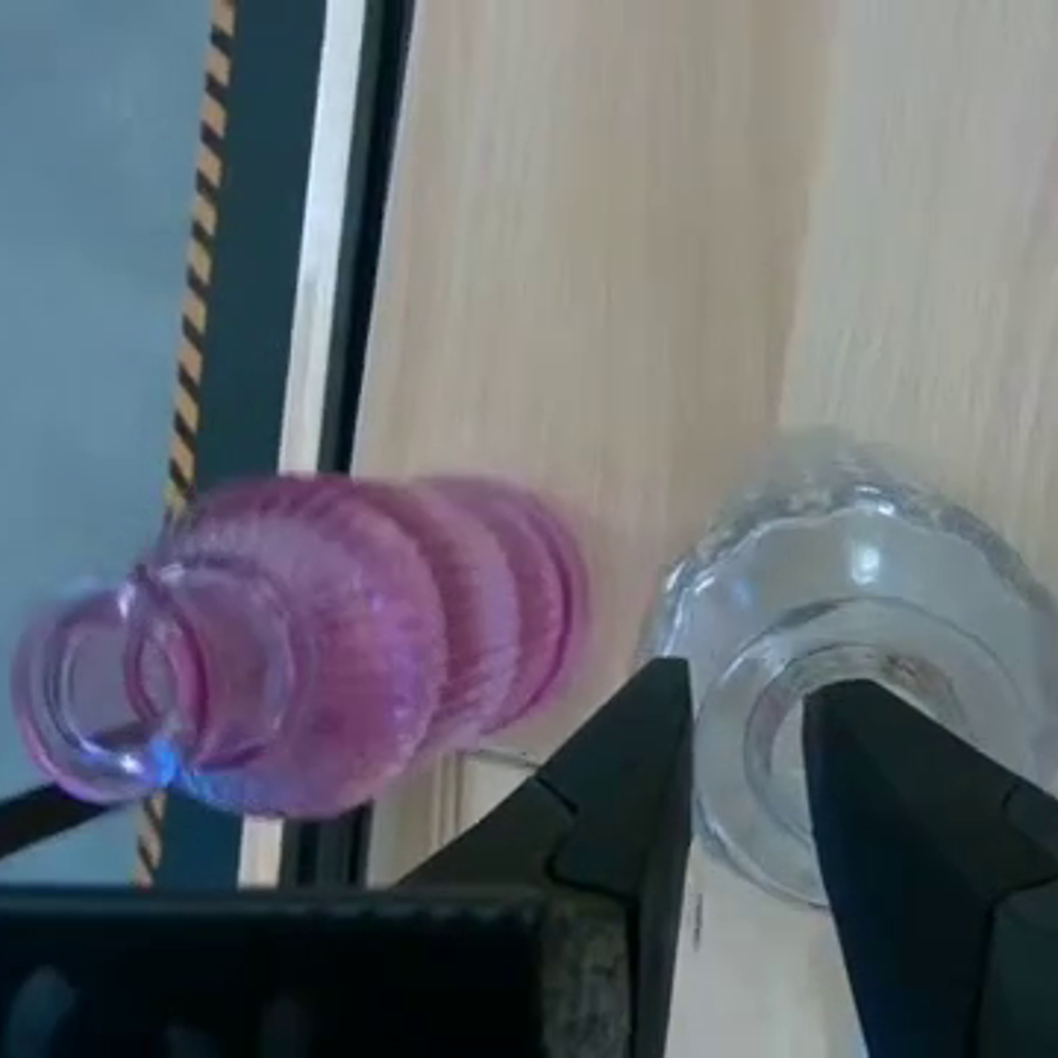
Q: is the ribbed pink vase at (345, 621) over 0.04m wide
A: yes
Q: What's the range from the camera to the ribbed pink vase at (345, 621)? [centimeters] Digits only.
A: 15.0
